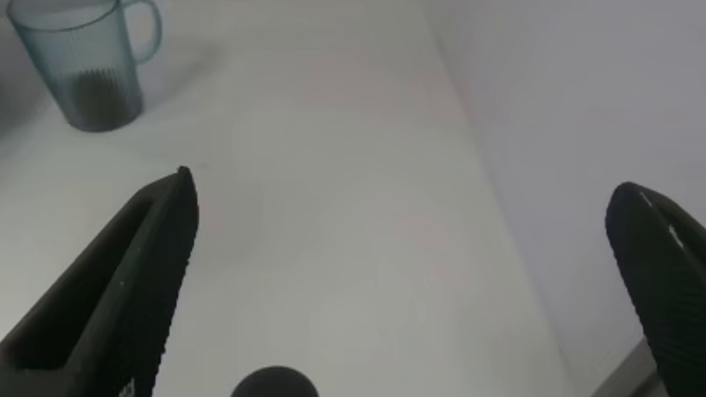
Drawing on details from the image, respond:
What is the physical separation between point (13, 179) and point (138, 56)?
6.90 inches

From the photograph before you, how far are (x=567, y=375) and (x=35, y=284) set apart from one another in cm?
37.8

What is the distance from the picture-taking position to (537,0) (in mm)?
398

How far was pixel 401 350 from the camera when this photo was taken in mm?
383

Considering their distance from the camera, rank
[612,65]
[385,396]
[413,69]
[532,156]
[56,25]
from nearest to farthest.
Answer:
[612,65] < [385,396] < [532,156] < [56,25] < [413,69]

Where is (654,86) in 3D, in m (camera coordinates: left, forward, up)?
(-0.153, 0.287, 0.057)

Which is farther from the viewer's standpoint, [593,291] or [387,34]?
[387,34]

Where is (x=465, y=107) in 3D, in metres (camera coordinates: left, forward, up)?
(-0.108, 0.546, 0.086)

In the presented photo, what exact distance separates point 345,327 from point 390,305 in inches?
1.48

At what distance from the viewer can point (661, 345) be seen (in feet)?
0.334

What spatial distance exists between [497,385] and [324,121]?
28.3cm

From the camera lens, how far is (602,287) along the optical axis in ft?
1.118

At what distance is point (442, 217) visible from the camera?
1.516ft

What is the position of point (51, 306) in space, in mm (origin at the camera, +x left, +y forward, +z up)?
(45, 84, -16)

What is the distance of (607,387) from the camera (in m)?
0.341

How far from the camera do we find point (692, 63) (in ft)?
0.858

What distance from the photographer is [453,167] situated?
0.501m

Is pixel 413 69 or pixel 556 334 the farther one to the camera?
pixel 413 69

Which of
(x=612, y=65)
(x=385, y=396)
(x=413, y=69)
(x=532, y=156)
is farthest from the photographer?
(x=413, y=69)

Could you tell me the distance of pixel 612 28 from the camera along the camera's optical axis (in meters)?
0.318

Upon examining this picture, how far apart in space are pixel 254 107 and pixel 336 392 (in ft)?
0.952

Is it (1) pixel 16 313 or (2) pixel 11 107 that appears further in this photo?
(2) pixel 11 107

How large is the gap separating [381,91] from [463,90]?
0.080 m
